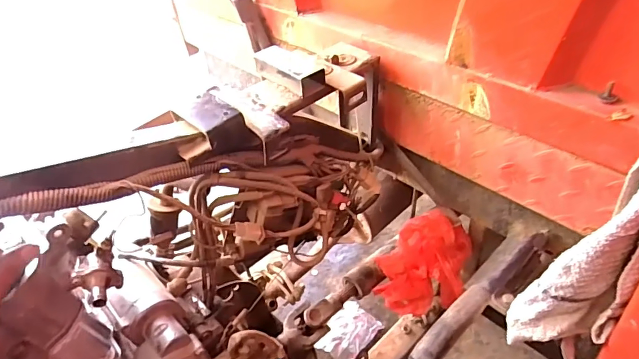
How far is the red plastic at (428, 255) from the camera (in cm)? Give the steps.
Edges: (424, 212), (423, 315)
Physical span ≈ 16.4 cm
Span in pixels = sqrt((424 - 423)^2 + (315 - 212)^2) = 103 px
Focal length ≈ 440 px
Distance from the camera = focal length * physical span / span in pixels = 440 * 16.4 / 103 = 70.1 cm
